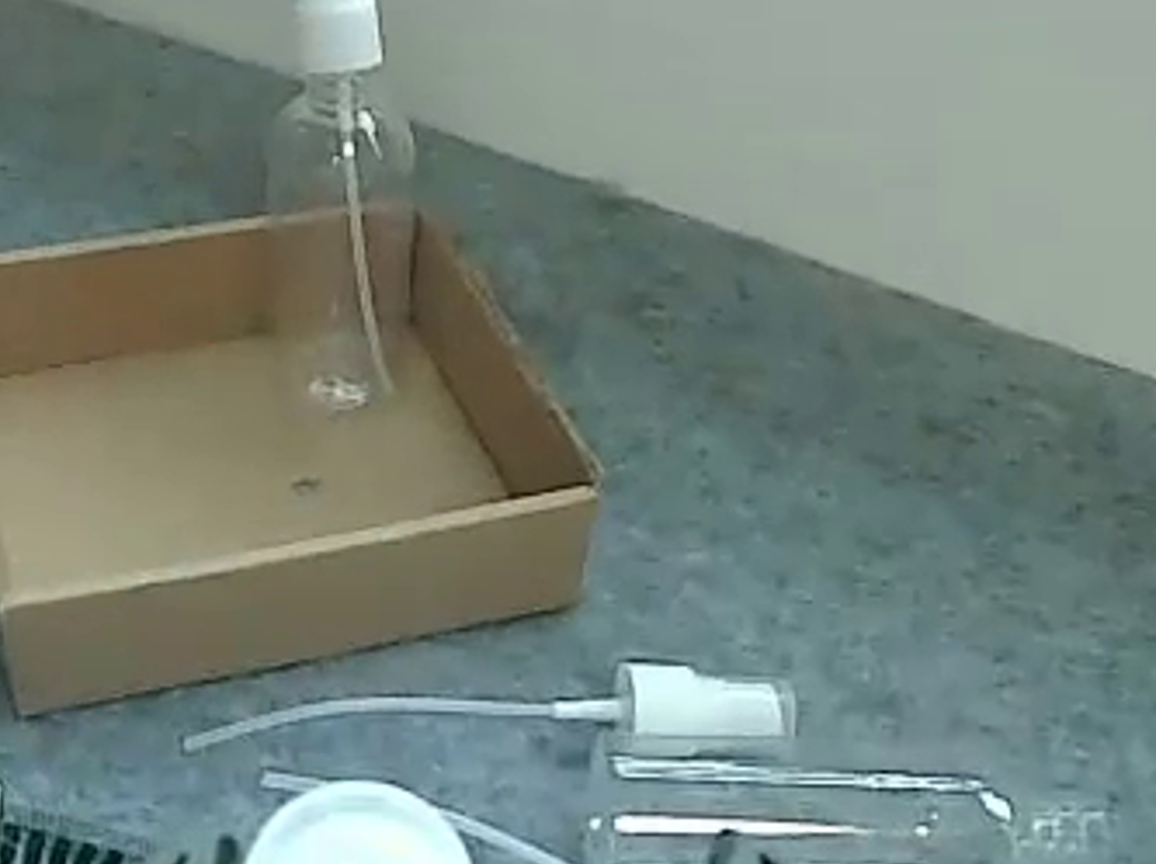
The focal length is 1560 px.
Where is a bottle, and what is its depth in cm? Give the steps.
Position in the image: (338, 150)
Endpoints: (269, 156), (414, 156)
Size in the image = 414 - 269 = 145 px
True size ≈ 4.1 cm
Depth = focal length · true size / size in the image = 1560 · 4.1 / 145 = 44.1 cm
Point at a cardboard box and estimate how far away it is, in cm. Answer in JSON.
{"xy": [182, 525], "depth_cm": 44.7}
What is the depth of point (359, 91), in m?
0.423
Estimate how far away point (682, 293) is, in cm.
53.5
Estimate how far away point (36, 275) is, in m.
0.478
